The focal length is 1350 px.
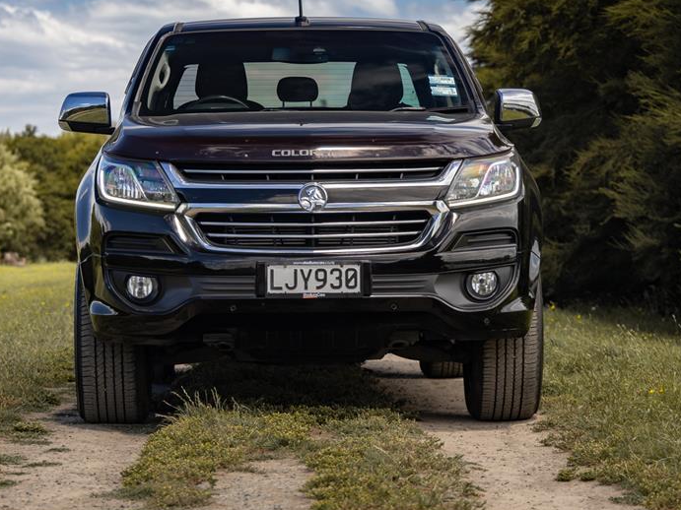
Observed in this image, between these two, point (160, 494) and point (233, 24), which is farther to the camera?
point (233, 24)

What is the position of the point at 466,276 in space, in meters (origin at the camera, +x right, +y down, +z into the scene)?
(0.62, 0.10, 6.65)

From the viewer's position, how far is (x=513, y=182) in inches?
268

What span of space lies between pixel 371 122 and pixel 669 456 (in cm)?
220

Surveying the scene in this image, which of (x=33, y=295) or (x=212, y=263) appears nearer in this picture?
(x=212, y=263)

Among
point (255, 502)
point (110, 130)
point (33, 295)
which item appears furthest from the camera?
point (33, 295)

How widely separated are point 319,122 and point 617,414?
221 centimetres

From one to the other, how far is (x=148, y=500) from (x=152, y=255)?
5.16 ft

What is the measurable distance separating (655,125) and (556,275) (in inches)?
174

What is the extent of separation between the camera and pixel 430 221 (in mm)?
6588

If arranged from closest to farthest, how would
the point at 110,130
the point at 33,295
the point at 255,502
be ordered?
the point at 255,502, the point at 110,130, the point at 33,295

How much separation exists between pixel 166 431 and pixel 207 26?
9.00 feet

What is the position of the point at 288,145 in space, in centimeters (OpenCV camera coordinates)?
(-26, -54, 661)

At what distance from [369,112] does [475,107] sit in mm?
746

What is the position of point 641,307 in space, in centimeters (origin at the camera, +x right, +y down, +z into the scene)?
(458, 80, 2070)

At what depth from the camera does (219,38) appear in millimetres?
8030

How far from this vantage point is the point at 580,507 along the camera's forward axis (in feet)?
17.5

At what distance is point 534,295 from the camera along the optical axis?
6932mm

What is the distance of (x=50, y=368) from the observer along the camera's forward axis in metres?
9.40

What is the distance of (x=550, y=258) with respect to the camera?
22.2m

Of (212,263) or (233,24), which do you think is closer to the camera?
(212,263)

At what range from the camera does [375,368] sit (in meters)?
9.88

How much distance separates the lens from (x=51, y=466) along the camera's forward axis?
6.05 m
